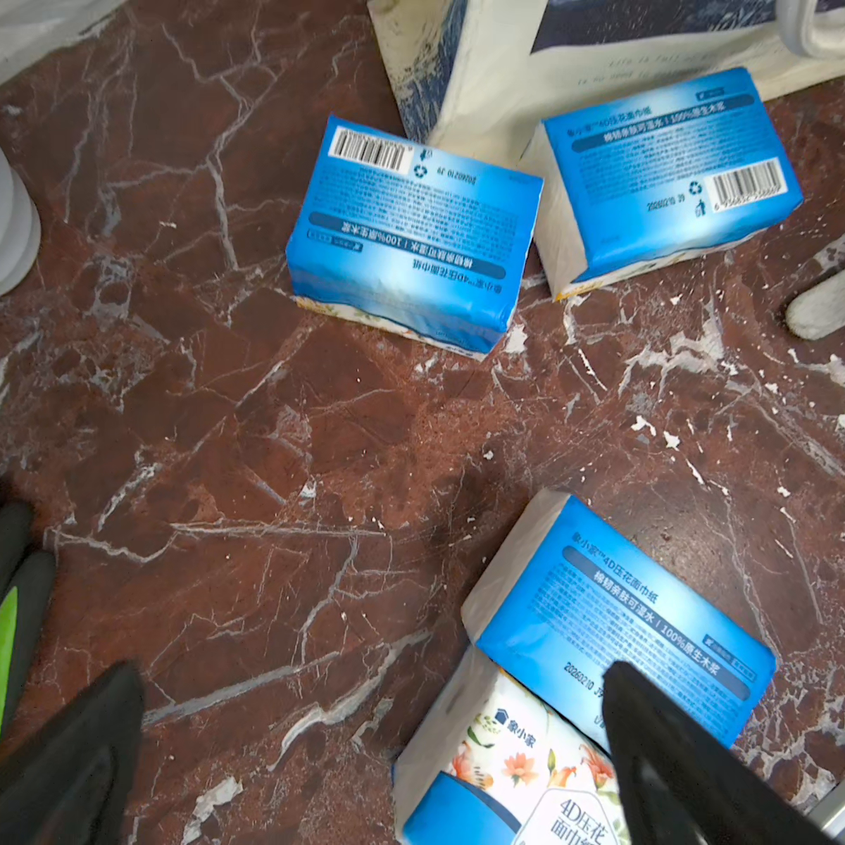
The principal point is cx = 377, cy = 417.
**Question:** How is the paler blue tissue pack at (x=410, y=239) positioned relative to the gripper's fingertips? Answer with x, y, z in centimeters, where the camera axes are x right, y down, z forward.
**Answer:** (1.8, -14.4, 16.7)

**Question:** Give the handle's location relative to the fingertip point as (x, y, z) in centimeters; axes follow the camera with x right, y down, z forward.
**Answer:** (20.8, -22.0, 13.0)

